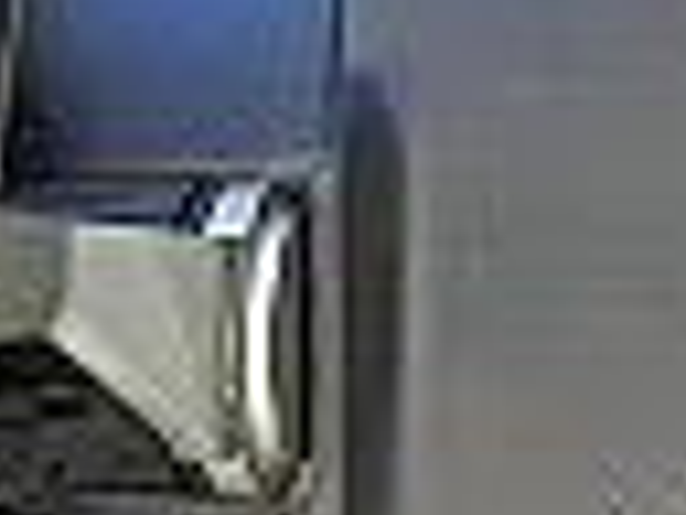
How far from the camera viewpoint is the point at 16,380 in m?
0.272

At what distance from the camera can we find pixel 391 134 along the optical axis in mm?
400

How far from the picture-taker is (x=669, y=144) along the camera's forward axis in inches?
14.71

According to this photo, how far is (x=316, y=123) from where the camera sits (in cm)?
41.9

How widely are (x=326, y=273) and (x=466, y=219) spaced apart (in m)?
0.063

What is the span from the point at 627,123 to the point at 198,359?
0.187m

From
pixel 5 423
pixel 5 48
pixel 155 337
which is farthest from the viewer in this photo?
pixel 5 48

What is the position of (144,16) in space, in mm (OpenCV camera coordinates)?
(-97, -117, 466)

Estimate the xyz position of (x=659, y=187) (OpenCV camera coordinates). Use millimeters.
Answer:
(118, -26, 372)

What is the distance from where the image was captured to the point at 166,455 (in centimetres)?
32.2

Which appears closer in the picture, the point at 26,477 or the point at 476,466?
the point at 26,477

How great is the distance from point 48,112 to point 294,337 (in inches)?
7.63

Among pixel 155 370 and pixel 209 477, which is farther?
pixel 209 477

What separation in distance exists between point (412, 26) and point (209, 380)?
17.9 centimetres

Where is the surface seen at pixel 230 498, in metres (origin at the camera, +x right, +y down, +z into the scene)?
(-0.045, 0.096, 0.383)

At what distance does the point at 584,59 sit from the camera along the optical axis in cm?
38.2

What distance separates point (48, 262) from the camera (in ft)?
0.832

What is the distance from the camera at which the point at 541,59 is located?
0.389m

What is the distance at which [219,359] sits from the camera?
1.068ft

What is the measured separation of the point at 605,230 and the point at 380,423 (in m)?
0.114

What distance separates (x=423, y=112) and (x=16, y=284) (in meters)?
0.206

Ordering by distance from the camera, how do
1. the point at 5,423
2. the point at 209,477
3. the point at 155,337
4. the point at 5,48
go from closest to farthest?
the point at 5,423
the point at 155,337
the point at 209,477
the point at 5,48

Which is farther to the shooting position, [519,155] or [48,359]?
[519,155]
